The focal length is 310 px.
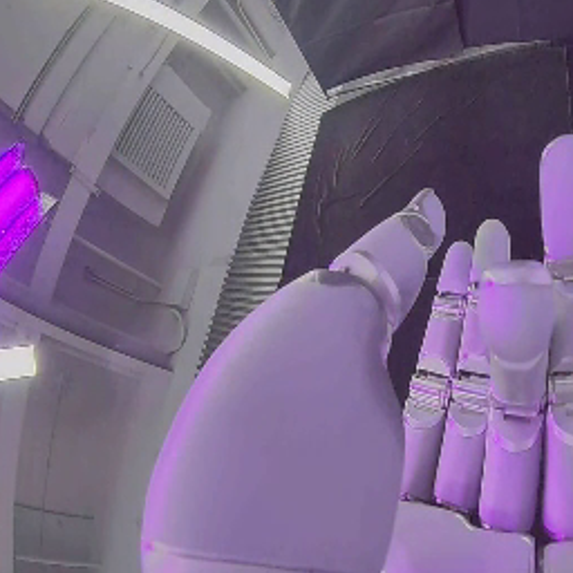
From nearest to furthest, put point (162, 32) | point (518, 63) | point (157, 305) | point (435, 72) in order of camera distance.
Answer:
point (518, 63) < point (435, 72) < point (162, 32) < point (157, 305)

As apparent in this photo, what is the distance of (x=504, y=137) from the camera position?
2.398 feet

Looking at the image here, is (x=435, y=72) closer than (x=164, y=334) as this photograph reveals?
Yes

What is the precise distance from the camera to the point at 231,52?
1.50 meters

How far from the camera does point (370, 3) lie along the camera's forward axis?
991mm

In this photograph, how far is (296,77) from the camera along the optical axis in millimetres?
1785

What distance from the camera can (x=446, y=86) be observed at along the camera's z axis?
95.5 centimetres

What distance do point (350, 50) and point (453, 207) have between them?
79.6 cm

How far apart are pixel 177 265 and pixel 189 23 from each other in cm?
107.2

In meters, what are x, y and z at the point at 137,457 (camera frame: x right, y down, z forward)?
(-0.880, 0.726, 1.556)

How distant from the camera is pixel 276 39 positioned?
2.22 m

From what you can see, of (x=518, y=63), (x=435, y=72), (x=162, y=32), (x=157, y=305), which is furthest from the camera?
(x=157, y=305)

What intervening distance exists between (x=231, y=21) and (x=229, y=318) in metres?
1.78

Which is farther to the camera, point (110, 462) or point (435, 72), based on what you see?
point (110, 462)

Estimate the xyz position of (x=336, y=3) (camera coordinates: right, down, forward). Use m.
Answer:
(0.139, -0.922, 1.048)

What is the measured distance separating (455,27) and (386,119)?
0.41m

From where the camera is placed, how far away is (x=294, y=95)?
1731mm

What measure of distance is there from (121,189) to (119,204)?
7.9 cm

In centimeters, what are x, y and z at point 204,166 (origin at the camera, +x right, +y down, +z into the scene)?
(-56.0, -63.0, 199.9)

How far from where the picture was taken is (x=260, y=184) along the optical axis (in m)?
1.58

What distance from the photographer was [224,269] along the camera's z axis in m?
1.59

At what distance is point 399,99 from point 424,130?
21.9 centimetres
